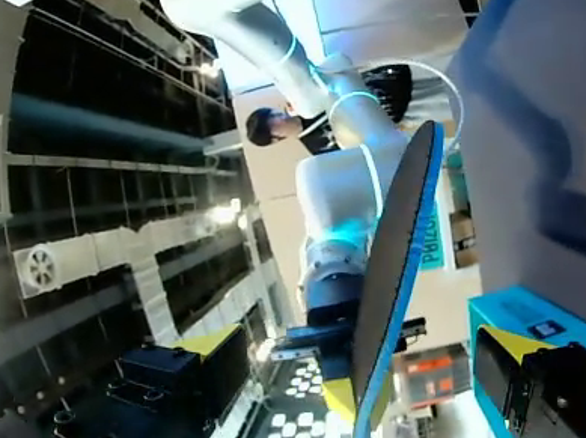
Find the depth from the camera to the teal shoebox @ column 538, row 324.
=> 39.8 cm
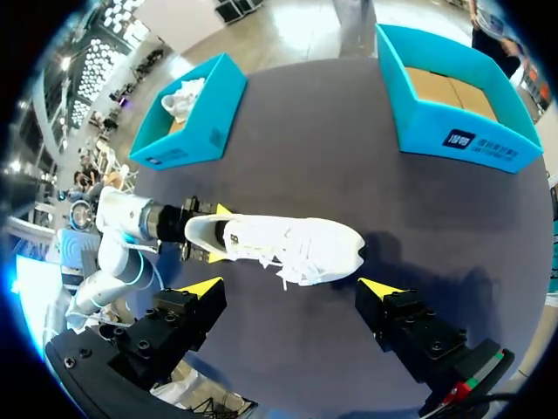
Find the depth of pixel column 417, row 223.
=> 26.5 cm
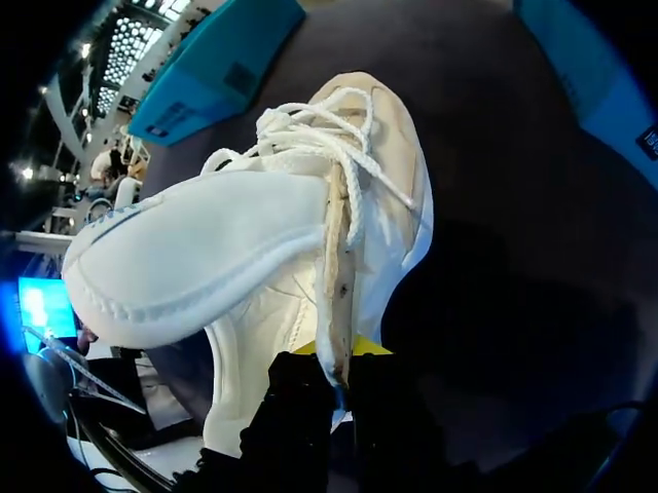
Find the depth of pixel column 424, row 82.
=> 15.1 cm
